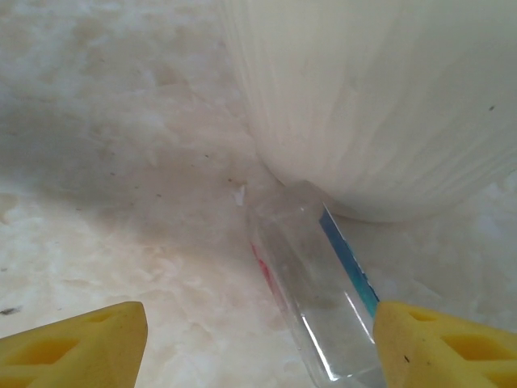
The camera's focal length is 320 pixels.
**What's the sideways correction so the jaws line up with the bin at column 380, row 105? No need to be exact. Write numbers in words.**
right forty-five millimetres

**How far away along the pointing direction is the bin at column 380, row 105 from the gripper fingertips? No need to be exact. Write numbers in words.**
fifty-three millimetres

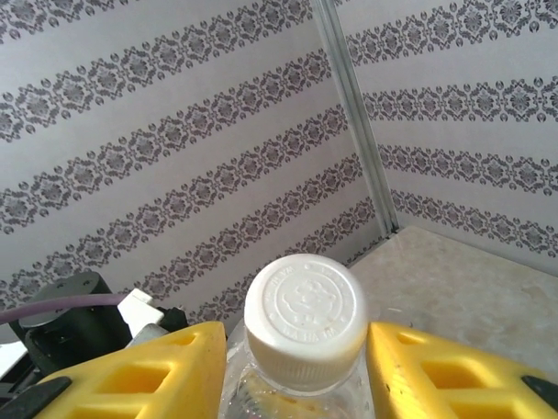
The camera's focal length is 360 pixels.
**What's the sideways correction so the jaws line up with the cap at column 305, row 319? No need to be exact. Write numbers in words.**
right two millimetres

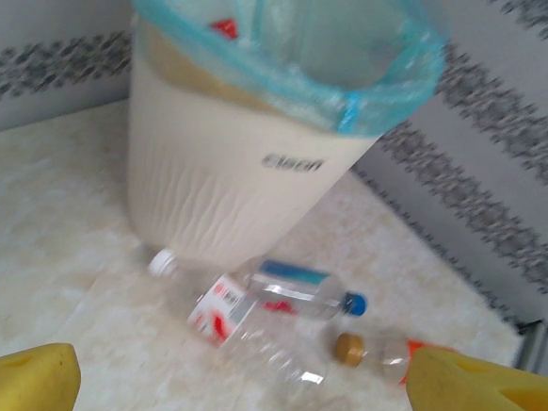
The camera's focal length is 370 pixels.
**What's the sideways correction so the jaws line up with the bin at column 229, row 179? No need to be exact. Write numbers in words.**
left twelve millimetres

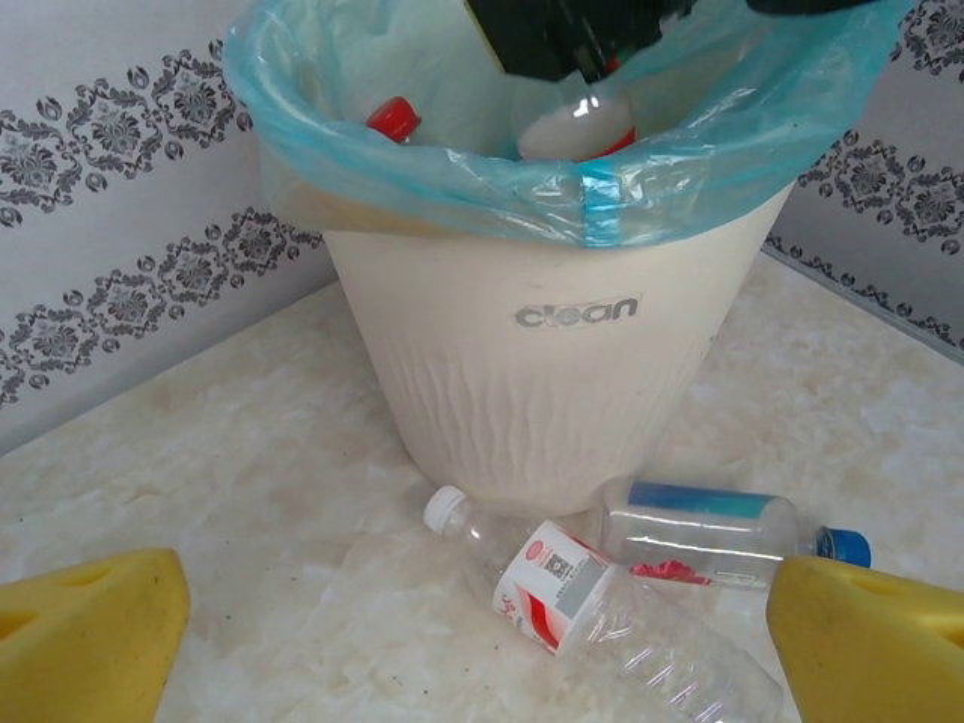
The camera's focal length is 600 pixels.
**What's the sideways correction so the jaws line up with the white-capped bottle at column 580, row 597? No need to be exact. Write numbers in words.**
right fifty-nine millimetres

